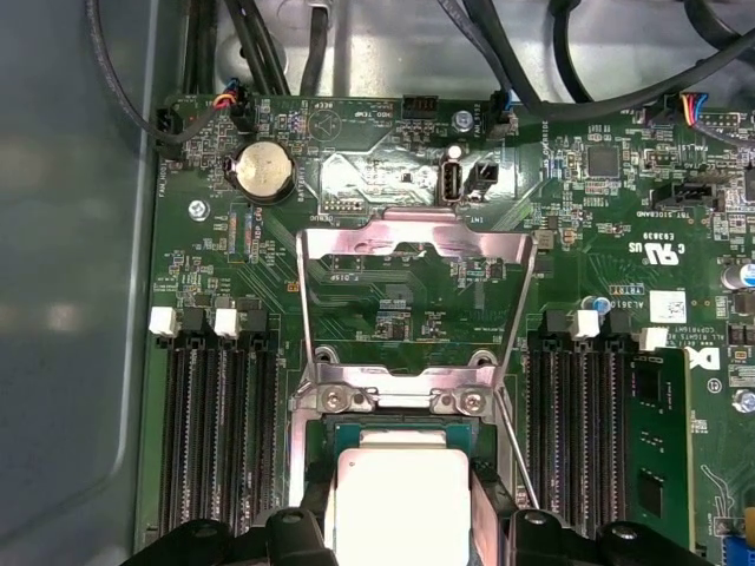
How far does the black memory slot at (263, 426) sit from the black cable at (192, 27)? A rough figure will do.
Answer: About 16 centimeters.
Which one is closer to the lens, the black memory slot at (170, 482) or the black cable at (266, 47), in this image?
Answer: The black memory slot.
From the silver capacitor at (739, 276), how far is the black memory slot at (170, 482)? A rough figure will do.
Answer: About 21 centimeters.
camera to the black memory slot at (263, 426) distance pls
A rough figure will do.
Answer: About 16 centimeters.
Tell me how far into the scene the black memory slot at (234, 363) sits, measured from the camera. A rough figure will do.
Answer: About 16 centimeters.
